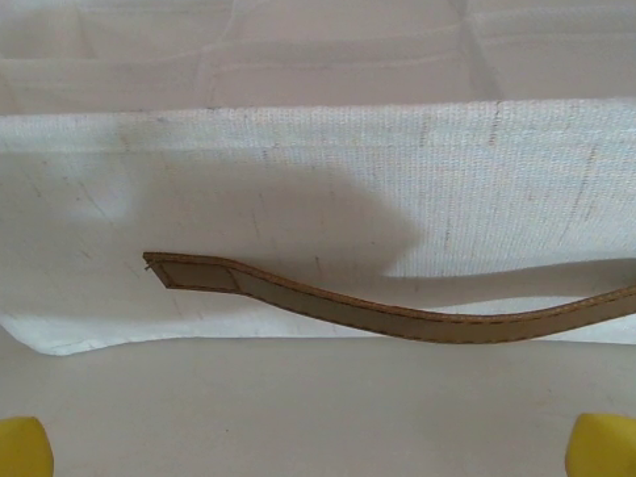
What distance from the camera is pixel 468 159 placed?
0.361 feet

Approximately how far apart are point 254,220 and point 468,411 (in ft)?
0.321

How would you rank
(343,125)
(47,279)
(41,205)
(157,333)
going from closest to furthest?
(343,125)
(41,205)
(47,279)
(157,333)

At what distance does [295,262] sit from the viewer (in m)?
0.144

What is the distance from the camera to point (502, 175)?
0.113m

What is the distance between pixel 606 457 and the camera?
84 mm

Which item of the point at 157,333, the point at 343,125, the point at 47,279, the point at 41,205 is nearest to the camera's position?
the point at 343,125

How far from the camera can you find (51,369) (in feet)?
0.638

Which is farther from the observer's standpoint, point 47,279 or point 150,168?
point 47,279

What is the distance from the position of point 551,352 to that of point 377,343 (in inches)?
2.36

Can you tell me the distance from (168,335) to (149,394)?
23mm

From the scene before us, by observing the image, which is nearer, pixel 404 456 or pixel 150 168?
pixel 150 168

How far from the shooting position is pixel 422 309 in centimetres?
15.6

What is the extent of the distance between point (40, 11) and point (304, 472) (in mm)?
198

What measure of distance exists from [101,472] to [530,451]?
0.138 metres

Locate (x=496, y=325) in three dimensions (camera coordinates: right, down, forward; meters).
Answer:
(0.044, 0.022, 0.129)

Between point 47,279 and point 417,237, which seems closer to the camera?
point 417,237

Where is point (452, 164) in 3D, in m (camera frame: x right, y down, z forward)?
(0.029, -0.016, 0.111)

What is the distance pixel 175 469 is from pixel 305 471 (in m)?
0.043

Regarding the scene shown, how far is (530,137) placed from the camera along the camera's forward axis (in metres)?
0.104

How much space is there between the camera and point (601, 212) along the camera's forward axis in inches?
4.70

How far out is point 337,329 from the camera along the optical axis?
18.3 cm

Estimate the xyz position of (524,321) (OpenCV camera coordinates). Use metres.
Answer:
(0.051, 0.020, 0.128)
